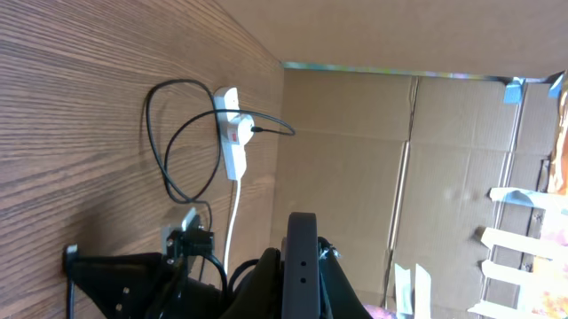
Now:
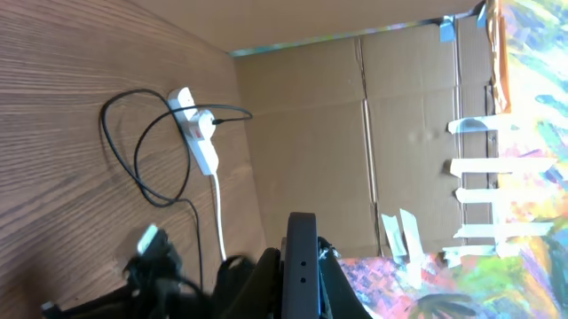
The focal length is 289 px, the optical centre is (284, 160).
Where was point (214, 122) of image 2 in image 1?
[253, 129]
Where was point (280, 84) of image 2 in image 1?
[324, 105]
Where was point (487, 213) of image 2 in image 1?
[513, 296]
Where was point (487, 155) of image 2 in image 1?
[527, 233]
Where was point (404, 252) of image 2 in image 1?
[409, 311]
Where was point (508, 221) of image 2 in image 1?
[535, 311]
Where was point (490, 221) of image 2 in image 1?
[514, 306]
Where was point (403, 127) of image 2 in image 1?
[441, 180]
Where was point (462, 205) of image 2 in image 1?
[486, 279]
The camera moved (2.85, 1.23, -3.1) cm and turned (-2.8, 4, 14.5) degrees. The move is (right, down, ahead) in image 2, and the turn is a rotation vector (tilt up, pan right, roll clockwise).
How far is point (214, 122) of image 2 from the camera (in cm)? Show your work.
In image 1: (253, 129)
Lens distortion: small
Corrected for the turn = (253, 129) rotated by (2.8, -4, -14.5) degrees = (224, 126)
Shift in x = 224 − 214 = 10 px
Pixels from centre = 224 − 284 = -60 px
Depth = (focal length × move right − pixels from centre × move ahead) ÷ shift = (289 × 2.85 − (-60) × (-3.1)) ÷ 10 = (823.65 − 186) ÷ 10 = 637.65 ÷ 10 = 63.8 cm
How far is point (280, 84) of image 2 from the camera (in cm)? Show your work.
In image 1: (324, 105)
Lens distortion: small
Corrected for the turn = (324, 105) rotated by (2.8, -4, -14.5) degrees = (287, 85)
Shift in x = 287 − 280 = 7 px, too small to triangulate
Estimated depth ≈ 104.4 cm
